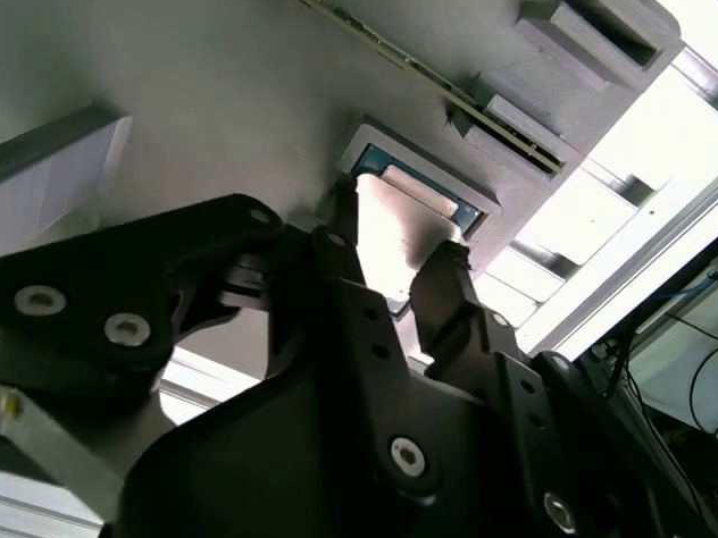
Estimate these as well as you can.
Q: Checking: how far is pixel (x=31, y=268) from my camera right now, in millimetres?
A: The range from the camera to pixel (x=31, y=268) is 68 millimetres.
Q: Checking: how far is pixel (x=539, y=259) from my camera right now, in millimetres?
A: The range from the camera to pixel (x=539, y=259) is 190 millimetres.
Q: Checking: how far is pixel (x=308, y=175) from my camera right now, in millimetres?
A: The range from the camera to pixel (x=308, y=175) is 163 millimetres.
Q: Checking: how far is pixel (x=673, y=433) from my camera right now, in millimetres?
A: The range from the camera to pixel (x=673, y=433) is 1412 millimetres.
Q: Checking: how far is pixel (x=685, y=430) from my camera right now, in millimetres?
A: The range from the camera to pixel (x=685, y=430) is 1391 millimetres.
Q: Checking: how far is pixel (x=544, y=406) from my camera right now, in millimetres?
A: The range from the camera to pixel (x=544, y=406) is 88 millimetres.
